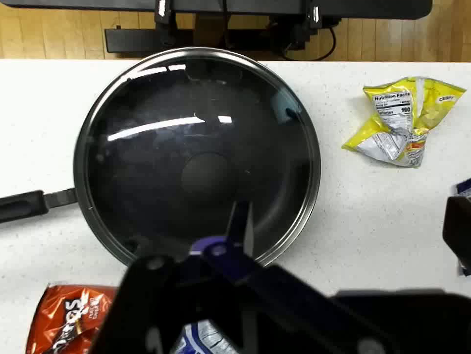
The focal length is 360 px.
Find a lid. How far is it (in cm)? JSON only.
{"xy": [161, 158], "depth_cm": 45.7}
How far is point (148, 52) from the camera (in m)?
1.20
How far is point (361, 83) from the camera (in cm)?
51.3
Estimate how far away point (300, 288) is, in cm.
8.7
